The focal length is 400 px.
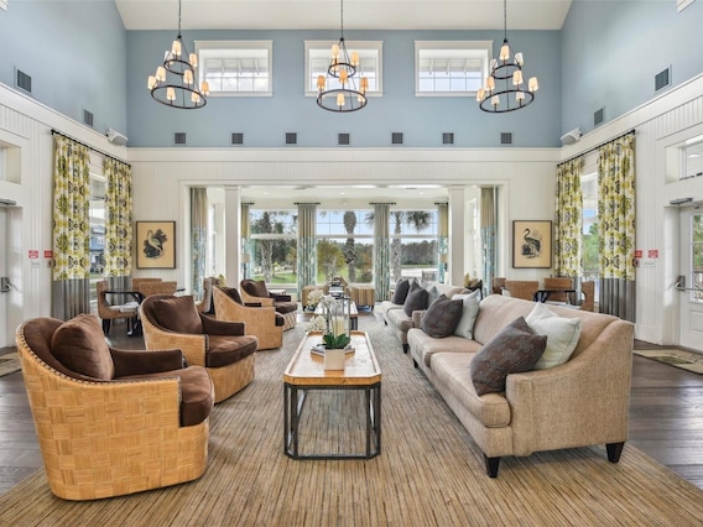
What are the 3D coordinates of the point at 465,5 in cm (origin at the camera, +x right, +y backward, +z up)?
(234, -830, 529)

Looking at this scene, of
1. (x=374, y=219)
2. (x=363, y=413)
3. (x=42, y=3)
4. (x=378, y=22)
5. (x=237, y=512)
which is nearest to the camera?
(x=237, y=512)

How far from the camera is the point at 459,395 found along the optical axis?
8.74 ft

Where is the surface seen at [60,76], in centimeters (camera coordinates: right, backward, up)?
(-487, -669, 313)

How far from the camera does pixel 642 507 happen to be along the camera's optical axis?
6.86ft

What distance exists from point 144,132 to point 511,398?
29.6 feet

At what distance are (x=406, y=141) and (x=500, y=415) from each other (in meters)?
7.29

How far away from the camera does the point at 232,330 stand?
13.9 feet

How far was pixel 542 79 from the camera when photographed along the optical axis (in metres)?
8.74

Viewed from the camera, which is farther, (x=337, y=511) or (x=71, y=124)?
(x=71, y=124)

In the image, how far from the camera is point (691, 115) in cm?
552

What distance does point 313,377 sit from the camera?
103 inches

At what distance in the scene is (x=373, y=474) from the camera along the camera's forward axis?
7.90ft

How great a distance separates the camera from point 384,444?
9.12 ft

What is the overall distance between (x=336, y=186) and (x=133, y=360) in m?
6.55

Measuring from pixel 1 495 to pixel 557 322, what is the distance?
3333mm

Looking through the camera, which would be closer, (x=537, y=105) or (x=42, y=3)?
(x=42, y=3)

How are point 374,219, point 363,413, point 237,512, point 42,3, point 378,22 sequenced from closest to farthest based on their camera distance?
point 237,512 → point 363,413 → point 42,3 → point 378,22 → point 374,219

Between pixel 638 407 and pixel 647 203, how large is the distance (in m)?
4.13

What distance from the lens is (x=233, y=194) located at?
8.82m

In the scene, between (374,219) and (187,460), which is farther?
(374,219)

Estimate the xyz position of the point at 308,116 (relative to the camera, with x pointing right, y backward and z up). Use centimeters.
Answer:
(-92, -865, 315)

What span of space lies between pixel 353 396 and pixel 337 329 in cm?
96
